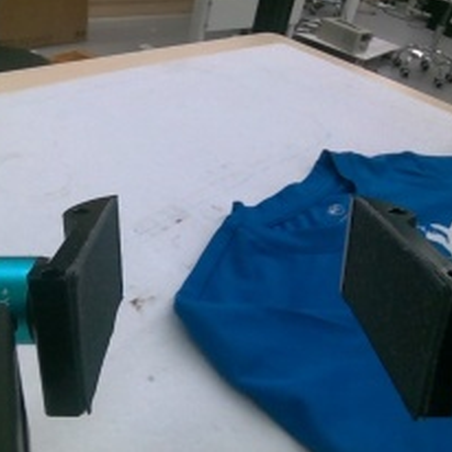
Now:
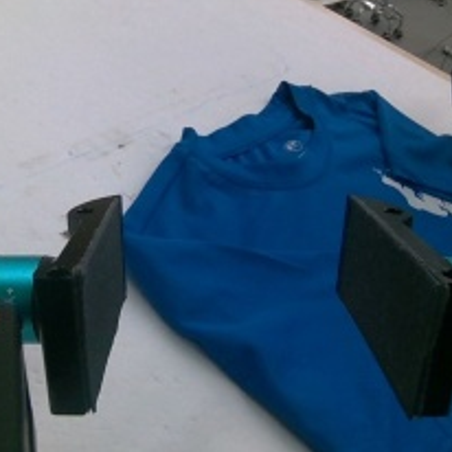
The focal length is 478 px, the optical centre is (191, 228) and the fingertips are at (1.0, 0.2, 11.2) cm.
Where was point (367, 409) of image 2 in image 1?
out of view
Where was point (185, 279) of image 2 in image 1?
[239, 340]
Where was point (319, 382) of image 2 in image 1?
[365, 433]
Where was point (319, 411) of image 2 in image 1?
out of view
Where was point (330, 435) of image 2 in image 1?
out of view
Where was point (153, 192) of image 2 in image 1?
[208, 261]
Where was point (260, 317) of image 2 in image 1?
[308, 372]
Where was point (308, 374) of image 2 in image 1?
[355, 425]
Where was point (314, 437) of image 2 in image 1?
out of view
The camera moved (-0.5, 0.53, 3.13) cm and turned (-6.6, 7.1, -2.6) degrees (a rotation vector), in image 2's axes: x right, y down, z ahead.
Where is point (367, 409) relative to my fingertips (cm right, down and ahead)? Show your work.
Same point in image 1: out of view, so can't triangulate
Depth ≈ 17.8 cm
Right of the camera = (x − centre x) × depth ÷ focal length = (367 − 191) × 17.8 ÷ 478 = 6.6 cm
Down from the camera = (y − centre y) × depth ÷ focal length = (409 − 228) × 17.8 ÷ 478 = 6.7 cm
Offset = (right, down, depth) − fingertips = (6.6, 6.7, 17.8) − (1.0, 0.2, 11.2) = (5.6, 6.5, 6.6) cm
Between the fingers? no
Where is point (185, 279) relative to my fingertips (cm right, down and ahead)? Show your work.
Same point in image 1: (239, 340)
Lens distortion: small
Without the rotation = (239, 340) rotated by (6.6, -7.1, 2.6) degrees = (175, 283)
Shift in x = 175 − 185 = -10 px
Pixels from centre = 175 − 191 = -16 px
Depth = (focal length × move right − pixels from centre × move ahead) ÷ shift = (478 × (-0.5) − (-16) × 3.13) ÷ (-10) = (-239 − (-50.08)) ÷ (-10) = -188.92 ÷ (-10) = 18.9 cm
Right of the camera = (x − centre x) × depth ÷ focal length = (185 − 191) × 18.9 ÷ 478 = -0.2 cm
Down from the camera = (y − centre y) × depth ÷ focal length = (279 − 228) × 18.9 ÷ 478 = 2.0 cm
Offset = (right, down, depth) − fingertips = (-0.2, 2.0, 18.9) − (1.0, 0.2, 11.2) = (-1.2, 1.8, 7.7) cm
Between the fingers? no
